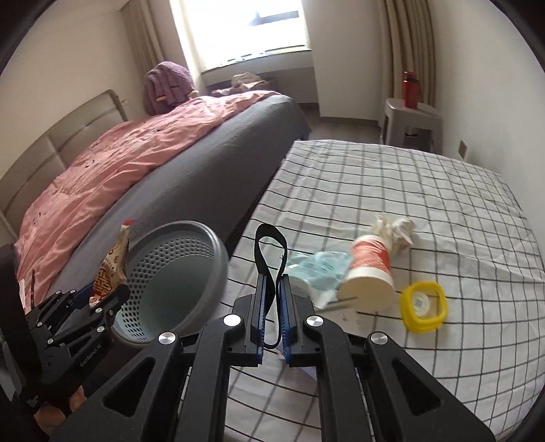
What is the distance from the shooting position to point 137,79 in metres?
1.76

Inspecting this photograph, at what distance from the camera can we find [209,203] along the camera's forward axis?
0.60 meters

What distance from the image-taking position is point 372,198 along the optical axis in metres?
0.37

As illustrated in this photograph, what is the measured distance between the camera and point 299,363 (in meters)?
0.07

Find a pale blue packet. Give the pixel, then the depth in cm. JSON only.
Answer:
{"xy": [317, 269], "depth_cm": 23.1}

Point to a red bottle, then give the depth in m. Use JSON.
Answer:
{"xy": [410, 90], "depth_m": 0.648}

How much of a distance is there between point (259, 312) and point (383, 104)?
188.3 centimetres

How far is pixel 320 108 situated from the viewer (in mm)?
1738

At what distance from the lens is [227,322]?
76 mm

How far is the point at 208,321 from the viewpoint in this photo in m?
0.25

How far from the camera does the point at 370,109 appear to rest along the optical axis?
5.034ft

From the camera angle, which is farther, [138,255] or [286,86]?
[286,86]

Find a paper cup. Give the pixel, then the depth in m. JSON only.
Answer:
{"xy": [369, 275], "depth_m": 0.195}

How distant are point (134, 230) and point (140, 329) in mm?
233

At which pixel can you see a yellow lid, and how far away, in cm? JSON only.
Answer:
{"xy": [422, 306], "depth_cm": 20.4}

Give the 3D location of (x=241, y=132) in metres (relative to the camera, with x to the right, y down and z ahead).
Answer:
(-0.115, -0.355, 0.719)

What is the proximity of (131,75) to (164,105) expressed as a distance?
3.806 feet

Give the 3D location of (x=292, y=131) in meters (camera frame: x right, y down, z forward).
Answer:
(0.103, -0.512, 1.022)

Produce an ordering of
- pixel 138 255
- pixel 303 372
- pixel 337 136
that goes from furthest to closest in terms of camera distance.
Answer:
pixel 337 136
pixel 138 255
pixel 303 372

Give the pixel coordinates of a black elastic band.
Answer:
(268, 244)

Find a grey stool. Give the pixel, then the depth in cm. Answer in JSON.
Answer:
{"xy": [412, 119], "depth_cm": 68.3}

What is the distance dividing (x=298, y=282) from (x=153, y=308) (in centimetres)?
37.0

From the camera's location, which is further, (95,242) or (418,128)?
(418,128)
